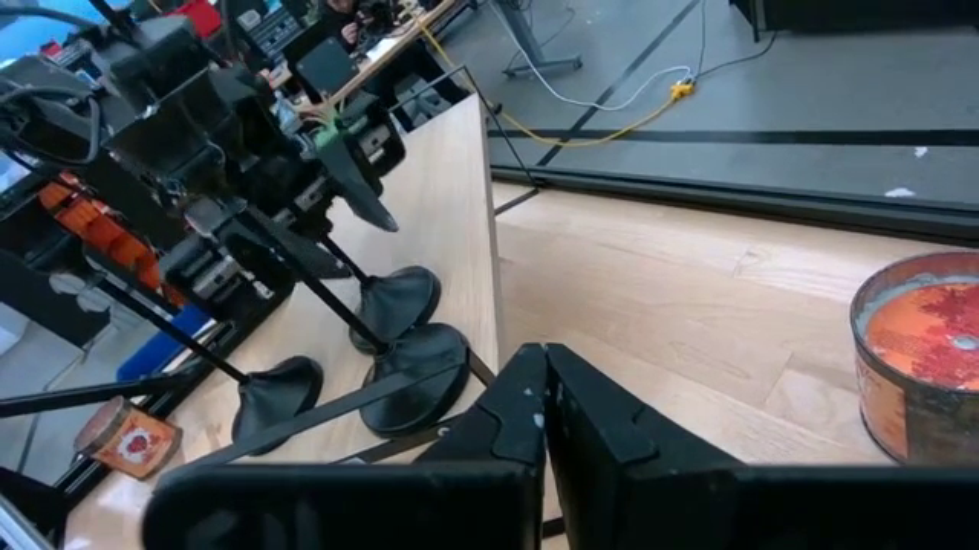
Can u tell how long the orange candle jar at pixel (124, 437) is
~4 inches
